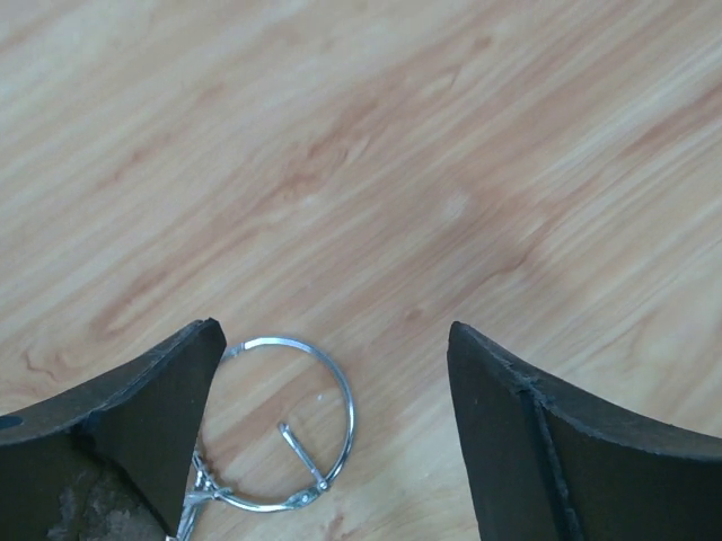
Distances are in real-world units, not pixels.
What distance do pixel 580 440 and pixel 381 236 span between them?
0.203 metres

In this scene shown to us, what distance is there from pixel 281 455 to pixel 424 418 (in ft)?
0.235

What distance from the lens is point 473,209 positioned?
272 millimetres

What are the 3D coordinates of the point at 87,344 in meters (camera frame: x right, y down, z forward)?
(-0.149, 0.040, 0.255)

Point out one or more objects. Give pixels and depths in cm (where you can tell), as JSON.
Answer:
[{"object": "wooden table", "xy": [322, 147], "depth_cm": 29.0}, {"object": "small silver key", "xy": [304, 450], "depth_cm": 23.4}, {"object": "keyring", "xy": [345, 398]}]

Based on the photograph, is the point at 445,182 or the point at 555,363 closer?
the point at 555,363

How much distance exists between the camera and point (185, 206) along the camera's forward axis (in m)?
0.280

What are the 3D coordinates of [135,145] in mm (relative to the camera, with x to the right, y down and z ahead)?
(-141, -78, 296)

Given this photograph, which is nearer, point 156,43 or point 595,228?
point 595,228

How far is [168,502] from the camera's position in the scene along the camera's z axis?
0.107 meters

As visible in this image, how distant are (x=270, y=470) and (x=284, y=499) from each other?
0.015 m

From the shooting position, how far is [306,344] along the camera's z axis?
0.819ft

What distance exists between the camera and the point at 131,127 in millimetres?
301

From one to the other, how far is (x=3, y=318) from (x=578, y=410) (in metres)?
0.297

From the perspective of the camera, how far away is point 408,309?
0.837ft

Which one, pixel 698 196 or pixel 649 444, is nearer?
pixel 649 444

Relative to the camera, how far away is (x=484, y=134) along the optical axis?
0.944 feet

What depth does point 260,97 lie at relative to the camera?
30.4cm
